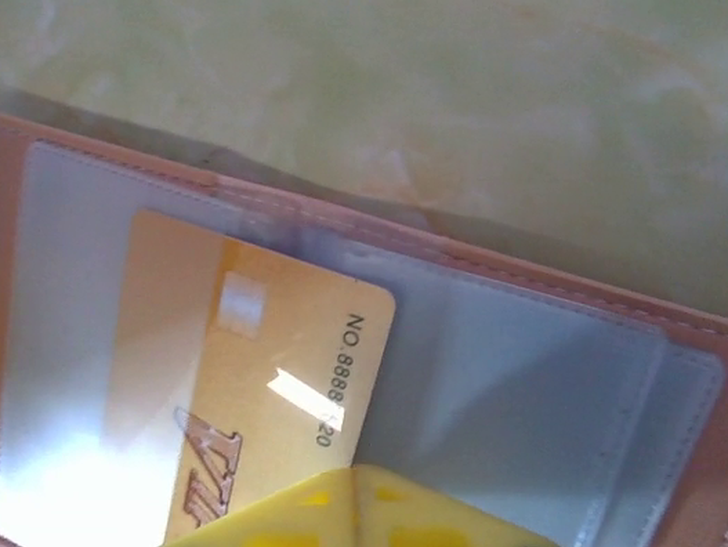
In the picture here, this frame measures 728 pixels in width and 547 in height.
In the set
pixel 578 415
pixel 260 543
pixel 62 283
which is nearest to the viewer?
pixel 260 543

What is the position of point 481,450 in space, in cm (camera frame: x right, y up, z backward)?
(2.1, -3.2, -9.7)

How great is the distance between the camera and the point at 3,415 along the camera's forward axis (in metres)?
0.124

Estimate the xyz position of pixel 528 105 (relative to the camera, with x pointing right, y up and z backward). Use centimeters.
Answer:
(2.7, 2.7, -8.9)

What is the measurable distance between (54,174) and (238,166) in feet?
0.140

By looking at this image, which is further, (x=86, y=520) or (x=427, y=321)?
(x=86, y=520)

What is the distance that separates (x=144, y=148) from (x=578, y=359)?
0.301 feet

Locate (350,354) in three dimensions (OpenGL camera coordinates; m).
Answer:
(-0.003, -0.015, -0.100)

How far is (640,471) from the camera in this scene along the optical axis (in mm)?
91

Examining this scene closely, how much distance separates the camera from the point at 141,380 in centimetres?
11.2

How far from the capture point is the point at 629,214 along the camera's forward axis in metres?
0.087

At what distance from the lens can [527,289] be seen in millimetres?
92

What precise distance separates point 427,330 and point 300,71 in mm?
52

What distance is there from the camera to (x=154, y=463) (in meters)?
0.113

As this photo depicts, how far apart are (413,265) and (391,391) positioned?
24mm

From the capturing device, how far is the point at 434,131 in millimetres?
93

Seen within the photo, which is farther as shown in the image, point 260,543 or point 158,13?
point 158,13

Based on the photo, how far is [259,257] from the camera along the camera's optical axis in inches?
4.01

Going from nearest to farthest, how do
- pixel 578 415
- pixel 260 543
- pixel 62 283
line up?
pixel 260 543 < pixel 578 415 < pixel 62 283

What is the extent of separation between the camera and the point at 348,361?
0.100 m

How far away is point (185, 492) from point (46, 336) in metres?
0.047

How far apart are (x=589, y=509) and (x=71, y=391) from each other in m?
0.109

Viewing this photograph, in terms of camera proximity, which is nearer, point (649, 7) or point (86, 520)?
point (649, 7)
